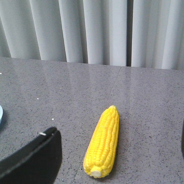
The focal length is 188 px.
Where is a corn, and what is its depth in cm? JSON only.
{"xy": [103, 142], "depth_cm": 32.6}
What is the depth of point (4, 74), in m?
0.66
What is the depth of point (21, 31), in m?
0.76
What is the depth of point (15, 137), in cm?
39.9
